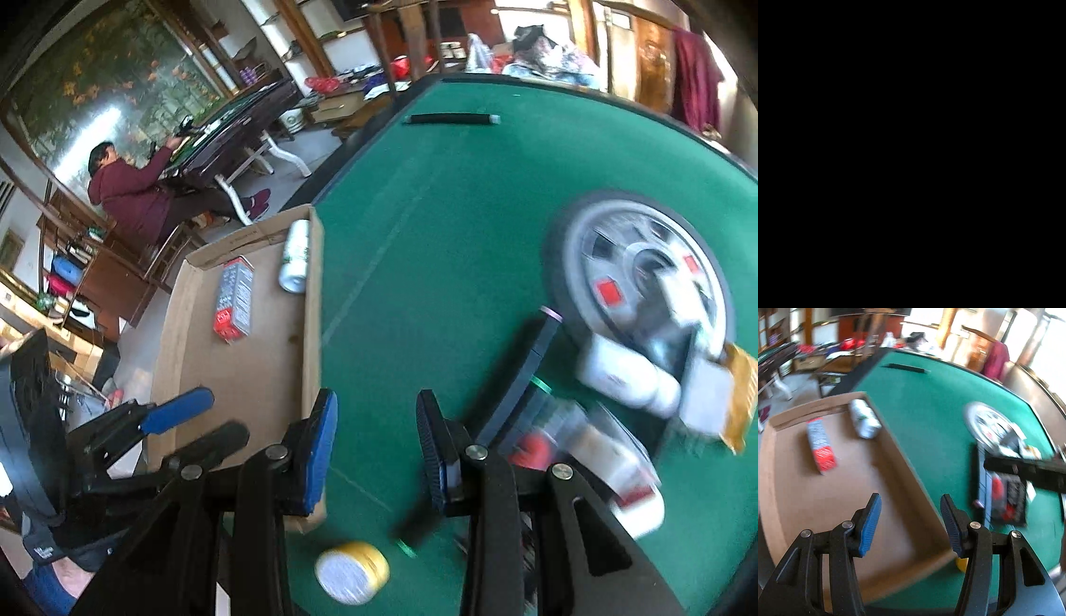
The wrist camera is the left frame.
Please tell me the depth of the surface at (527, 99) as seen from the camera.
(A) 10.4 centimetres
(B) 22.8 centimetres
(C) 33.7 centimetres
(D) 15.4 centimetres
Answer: (C)
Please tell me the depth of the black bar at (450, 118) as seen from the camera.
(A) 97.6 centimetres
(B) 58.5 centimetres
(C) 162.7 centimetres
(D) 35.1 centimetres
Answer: (D)
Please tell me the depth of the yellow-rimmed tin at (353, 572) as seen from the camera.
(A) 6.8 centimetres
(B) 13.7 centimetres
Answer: (B)
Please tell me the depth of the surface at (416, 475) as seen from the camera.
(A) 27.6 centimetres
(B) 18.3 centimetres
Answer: (B)
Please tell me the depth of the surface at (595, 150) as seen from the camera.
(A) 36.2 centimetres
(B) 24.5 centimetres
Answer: (B)
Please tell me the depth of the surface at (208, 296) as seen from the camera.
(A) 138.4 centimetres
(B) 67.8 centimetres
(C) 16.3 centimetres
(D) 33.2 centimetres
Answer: (D)
